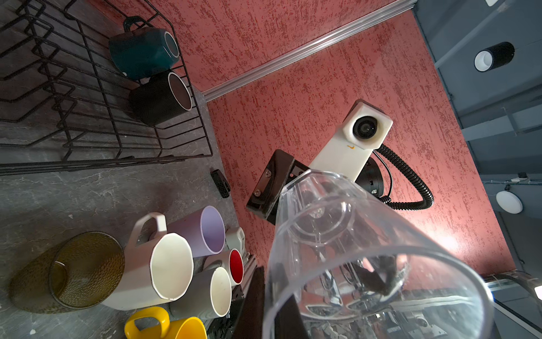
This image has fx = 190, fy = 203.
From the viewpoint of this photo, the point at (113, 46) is 39.3cm away.
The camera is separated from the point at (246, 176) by 88.0cm.
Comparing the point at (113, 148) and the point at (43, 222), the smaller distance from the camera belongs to the point at (43, 222).
